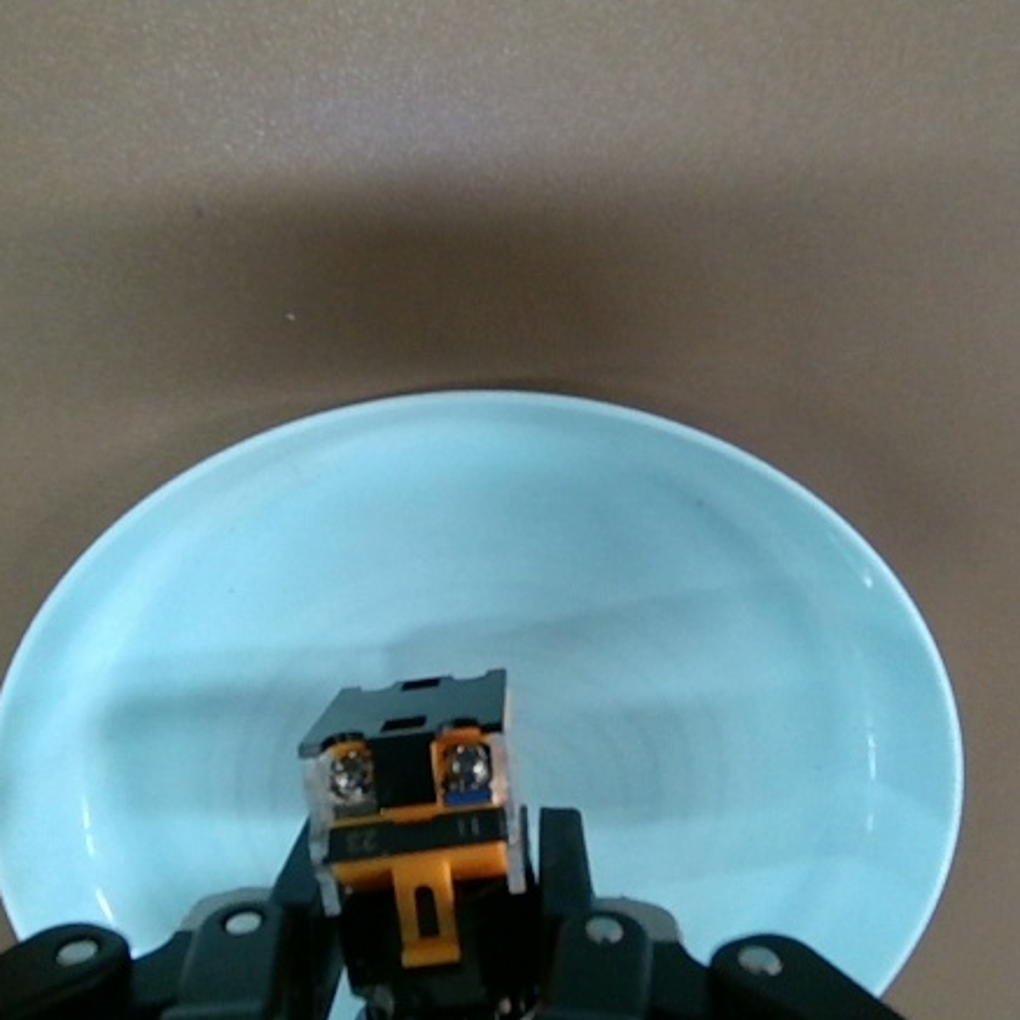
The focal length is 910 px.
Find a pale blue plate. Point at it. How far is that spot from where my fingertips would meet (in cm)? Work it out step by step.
Where the fingertips would meet: pixel (453, 860), depth ≈ 16.4 cm
Pale blue plate: pixel (727, 678), depth ≈ 17.7 cm
Forward = object depth - fingertip depth = 17.7 - 16.4 = 1.3 cm
Right of the fingertips ≈ 5.3 cm
Down from the fingertips ≈ -3.1 cm
Distance = sqrt(forward^2 + right^2 + down^2) = sqrt(1.3^2 + 5.3^2 + (-3.1)^2) = 6.3 cm
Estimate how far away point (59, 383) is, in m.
0.152
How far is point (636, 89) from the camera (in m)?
0.140
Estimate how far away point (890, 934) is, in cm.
18.2
